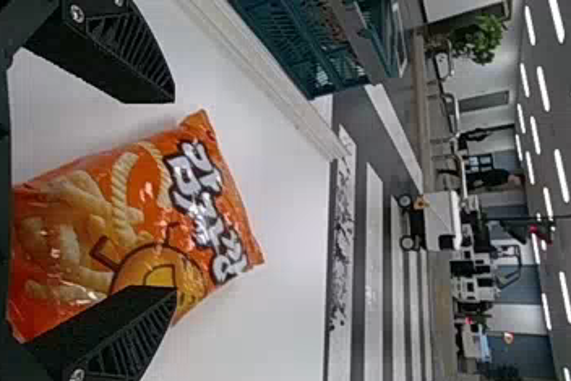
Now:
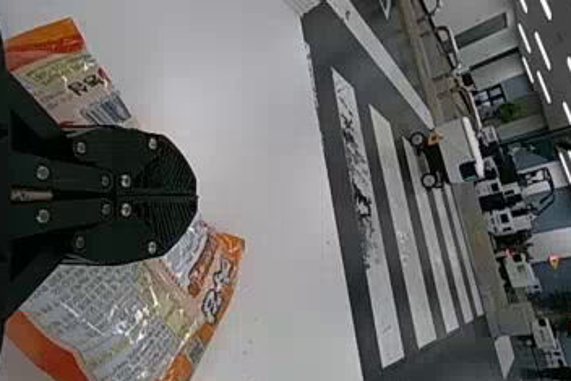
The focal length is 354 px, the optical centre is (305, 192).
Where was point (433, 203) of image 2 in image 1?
[407, 266]
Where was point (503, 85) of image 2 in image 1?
[494, 155]
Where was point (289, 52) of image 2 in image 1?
[314, 209]
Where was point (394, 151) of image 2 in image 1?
[381, 211]
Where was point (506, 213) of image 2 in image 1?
[473, 282]
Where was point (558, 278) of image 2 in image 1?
[509, 353]
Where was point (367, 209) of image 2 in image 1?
[343, 269]
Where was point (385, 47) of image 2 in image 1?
[393, 106]
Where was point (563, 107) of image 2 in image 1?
[544, 193]
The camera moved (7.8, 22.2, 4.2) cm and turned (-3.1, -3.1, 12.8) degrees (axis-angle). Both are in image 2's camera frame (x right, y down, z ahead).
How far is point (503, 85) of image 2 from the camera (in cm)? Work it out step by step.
In image 1: (494, 155)
Lens distortion: small
Corrected for the turn = (494, 155) rotated by (3.1, 3.1, -12.8) degrees = (506, 89)
Disparity in y = 89 - 85 = 4 px, too small to triangulate
Depth by eye ≈ 1390.8 cm
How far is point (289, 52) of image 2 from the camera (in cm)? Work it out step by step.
In image 1: (314, 209)
Lens distortion: small
Corrected for the turn = (314, 209) rotated by (3.1, 3.1, -12.8) degrees = (334, 185)
Disparity in y = 185 - 52 = 133 px
Pixels from centre = 185 - 192 = -7 px
Depth = (focal length * move down - pixels from centre * move ahead) / disparity = (354 * 22.2 - (-7) * 4.2) / 133 = (7858.8 - (-29.4)) / 133 = 7888.2 / 133 = 59.3 cm
